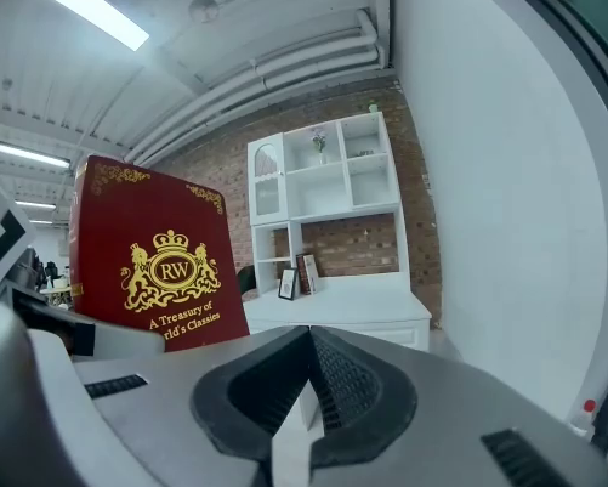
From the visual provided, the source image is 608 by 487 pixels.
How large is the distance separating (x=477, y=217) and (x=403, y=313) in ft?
1.858

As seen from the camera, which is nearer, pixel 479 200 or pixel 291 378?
pixel 291 378

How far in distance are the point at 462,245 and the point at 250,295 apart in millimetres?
1629

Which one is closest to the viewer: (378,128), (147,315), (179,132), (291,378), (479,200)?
(291,378)

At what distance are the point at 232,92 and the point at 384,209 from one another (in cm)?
178.6

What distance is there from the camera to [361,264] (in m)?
1.366

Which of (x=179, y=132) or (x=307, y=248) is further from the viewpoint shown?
(x=179, y=132)

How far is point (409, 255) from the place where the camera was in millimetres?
1251

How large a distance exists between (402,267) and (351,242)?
42.7 centimetres

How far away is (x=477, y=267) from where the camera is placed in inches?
26.92

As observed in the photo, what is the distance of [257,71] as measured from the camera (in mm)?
1235

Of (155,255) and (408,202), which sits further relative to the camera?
(408,202)

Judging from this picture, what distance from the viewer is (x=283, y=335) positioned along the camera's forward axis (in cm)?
9.1

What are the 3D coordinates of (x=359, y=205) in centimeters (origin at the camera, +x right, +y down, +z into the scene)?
(33.2, -22.4, 105.0)

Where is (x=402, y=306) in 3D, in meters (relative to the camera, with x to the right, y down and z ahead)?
(0.464, 0.302, 0.783)

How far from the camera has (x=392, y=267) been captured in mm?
1290

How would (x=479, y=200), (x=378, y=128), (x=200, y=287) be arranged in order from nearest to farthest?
(x=200, y=287)
(x=479, y=200)
(x=378, y=128)

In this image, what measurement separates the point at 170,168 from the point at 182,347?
9.492 feet

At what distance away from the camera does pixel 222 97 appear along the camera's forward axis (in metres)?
1.475

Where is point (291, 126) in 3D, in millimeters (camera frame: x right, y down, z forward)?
(-119, -1090, 1542)

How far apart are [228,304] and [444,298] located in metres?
1.492

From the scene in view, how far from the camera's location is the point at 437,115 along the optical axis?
0.796m

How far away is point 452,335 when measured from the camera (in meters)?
0.971
